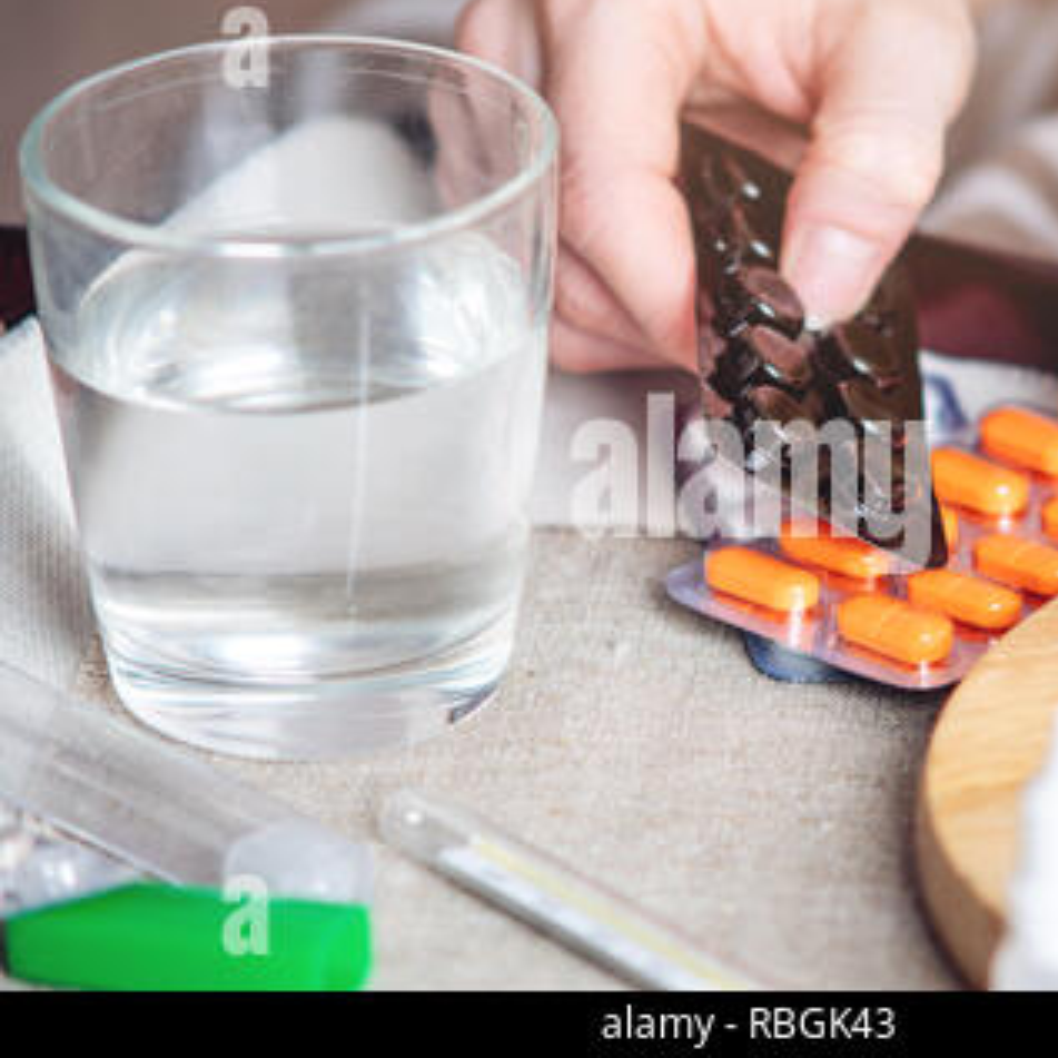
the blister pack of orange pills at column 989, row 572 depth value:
482 millimeters
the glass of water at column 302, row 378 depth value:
429 millimeters
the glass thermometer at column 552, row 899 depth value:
409 millimeters
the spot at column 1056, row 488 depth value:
509 millimeters
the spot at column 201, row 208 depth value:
471 millimeters
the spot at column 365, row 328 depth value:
418 millimeters
